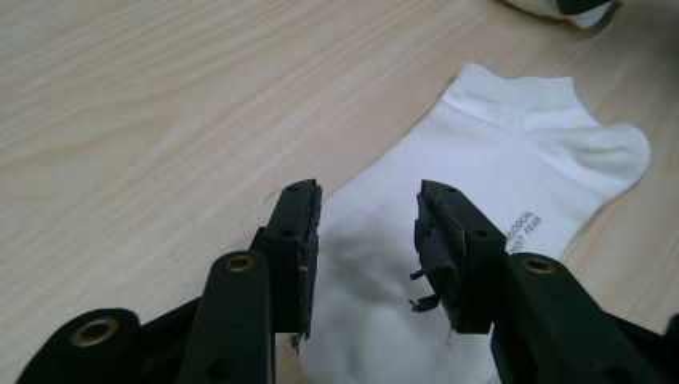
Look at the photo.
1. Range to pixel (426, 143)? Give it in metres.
0.157 metres, roughly.
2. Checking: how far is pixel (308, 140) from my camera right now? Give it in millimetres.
Close to 155 millimetres.
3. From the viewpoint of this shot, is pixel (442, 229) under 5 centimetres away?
No
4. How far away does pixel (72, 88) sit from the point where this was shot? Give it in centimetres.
Around 15.6 centimetres.
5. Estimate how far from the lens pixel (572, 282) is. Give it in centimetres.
Roughly 6.4 centimetres from the viewpoint.
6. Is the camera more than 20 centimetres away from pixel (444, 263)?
No
